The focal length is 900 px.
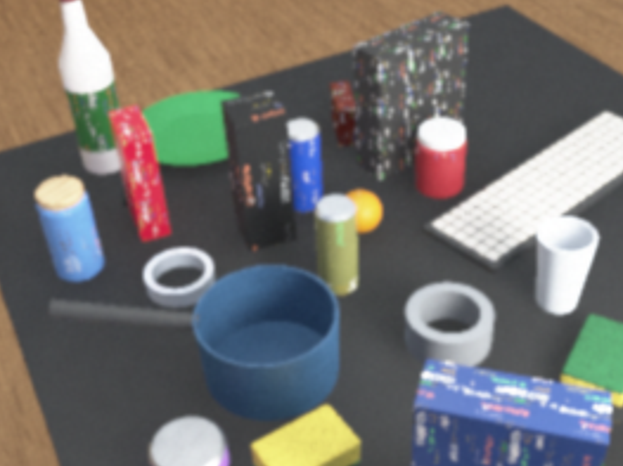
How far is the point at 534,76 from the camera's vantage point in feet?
5.334

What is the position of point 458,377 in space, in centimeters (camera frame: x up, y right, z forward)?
(-13.1, 13.2, 81.4)

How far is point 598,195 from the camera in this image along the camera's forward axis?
1326 millimetres

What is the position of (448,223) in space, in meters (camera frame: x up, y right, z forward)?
(0.013, 0.195, 1.286)

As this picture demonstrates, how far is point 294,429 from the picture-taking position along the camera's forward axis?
0.981 meters

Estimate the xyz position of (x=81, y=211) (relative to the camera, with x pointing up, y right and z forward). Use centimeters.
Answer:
(2.8, -30.6, 118.6)

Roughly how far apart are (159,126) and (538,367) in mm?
788

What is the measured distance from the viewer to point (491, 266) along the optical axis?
3.982ft

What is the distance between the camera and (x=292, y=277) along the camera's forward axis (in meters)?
1.111

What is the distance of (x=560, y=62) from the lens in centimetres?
166.1

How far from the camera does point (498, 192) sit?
133.9 cm

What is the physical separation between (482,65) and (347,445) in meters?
0.931

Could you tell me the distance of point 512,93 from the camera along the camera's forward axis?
1585mm

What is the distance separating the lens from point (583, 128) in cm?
145.5
